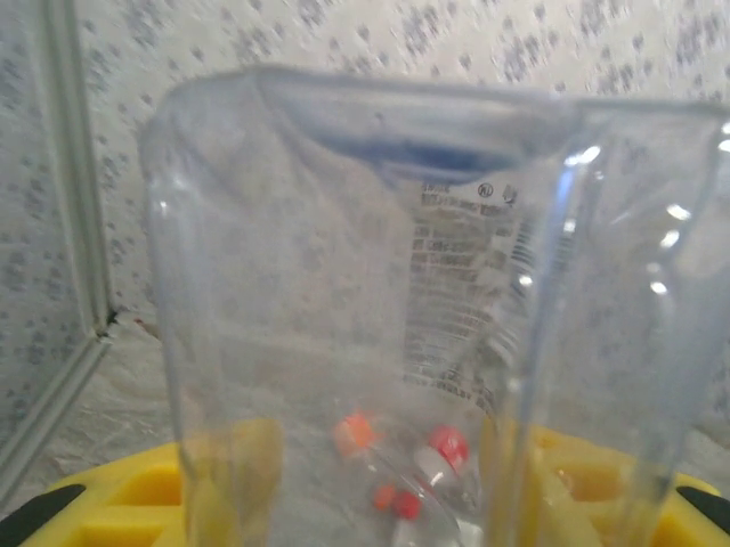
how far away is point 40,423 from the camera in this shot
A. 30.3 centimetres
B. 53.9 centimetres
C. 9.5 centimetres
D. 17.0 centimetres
B

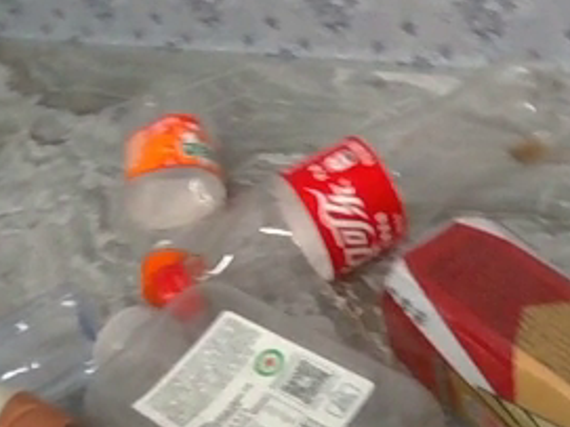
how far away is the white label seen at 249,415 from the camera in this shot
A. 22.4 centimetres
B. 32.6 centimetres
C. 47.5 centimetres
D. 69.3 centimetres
B

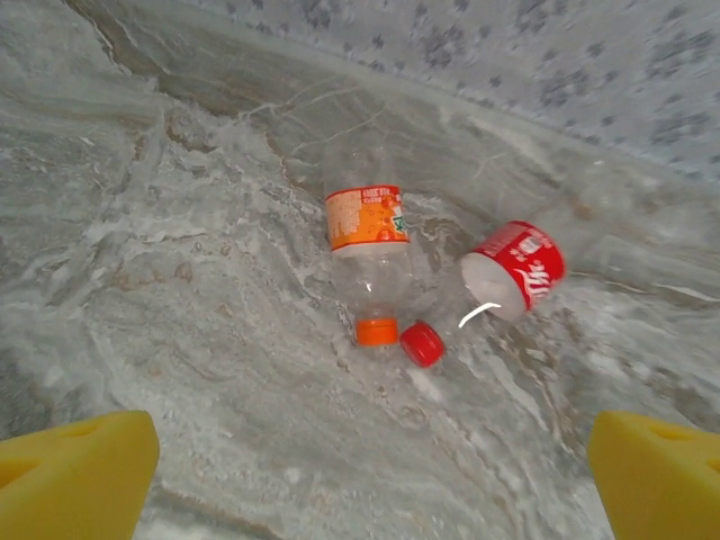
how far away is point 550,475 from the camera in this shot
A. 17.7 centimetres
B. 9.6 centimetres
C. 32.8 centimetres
C

